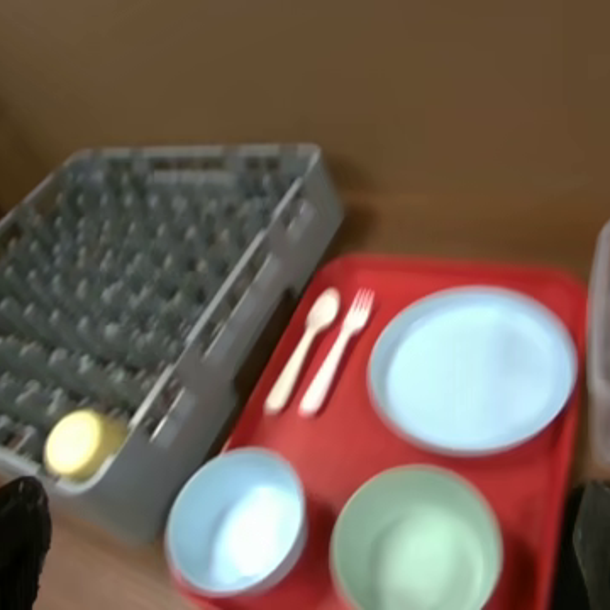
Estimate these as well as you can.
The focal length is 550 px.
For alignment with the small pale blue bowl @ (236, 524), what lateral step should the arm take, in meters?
left: 0.069 m
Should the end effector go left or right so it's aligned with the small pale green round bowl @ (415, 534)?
right
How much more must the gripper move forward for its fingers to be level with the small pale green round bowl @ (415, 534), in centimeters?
24.2 cm
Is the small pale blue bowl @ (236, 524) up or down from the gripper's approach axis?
down
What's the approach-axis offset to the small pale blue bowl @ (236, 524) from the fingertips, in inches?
11.4 in
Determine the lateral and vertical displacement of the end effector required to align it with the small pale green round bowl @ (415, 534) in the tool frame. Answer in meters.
right: 0.079 m, down: 0.270 m
